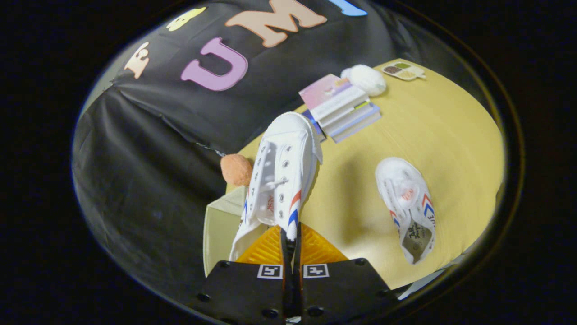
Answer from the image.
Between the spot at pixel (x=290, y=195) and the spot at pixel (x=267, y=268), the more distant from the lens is the spot at pixel (x=290, y=195).
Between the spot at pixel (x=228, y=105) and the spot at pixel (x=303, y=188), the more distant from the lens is the spot at pixel (x=228, y=105).
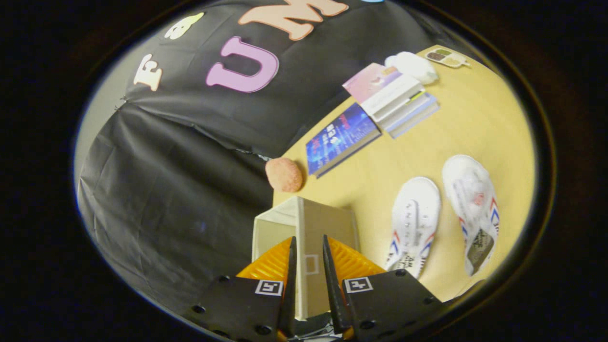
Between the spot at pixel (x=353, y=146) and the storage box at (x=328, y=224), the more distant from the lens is the spot at pixel (x=353, y=146).
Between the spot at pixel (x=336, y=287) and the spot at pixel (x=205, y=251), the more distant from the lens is the spot at pixel (x=205, y=251).
